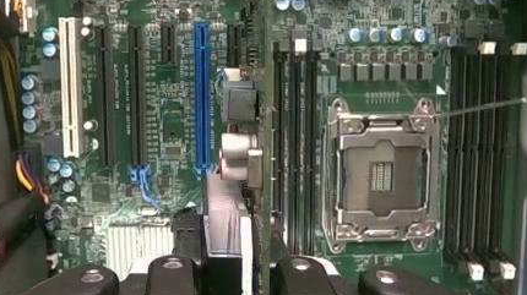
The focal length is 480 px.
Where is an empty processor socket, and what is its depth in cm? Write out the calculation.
Pixel: (382, 174)
Opposite edges: (379, 112), (381, 239)
Size in pixels = √((381 - 379)² + (239 - 112)²) = 127 px
True size ≈ 8.4 cm
Distance = focal length · true size / size in pixels = 480 · 8.4 / 127 = 31.7 cm
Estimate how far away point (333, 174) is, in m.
0.312
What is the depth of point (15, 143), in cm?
30.0
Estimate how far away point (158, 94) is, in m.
0.307
